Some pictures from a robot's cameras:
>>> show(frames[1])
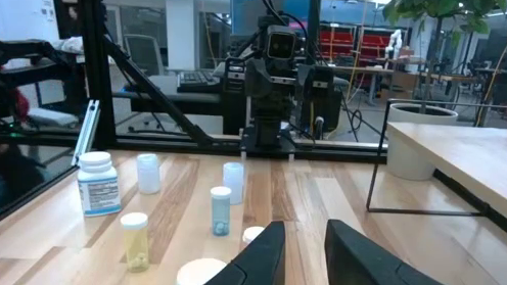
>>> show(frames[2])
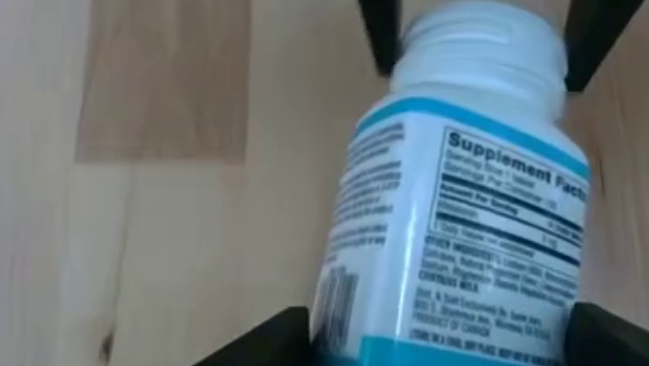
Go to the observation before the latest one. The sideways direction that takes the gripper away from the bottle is right.
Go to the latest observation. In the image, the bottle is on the right.
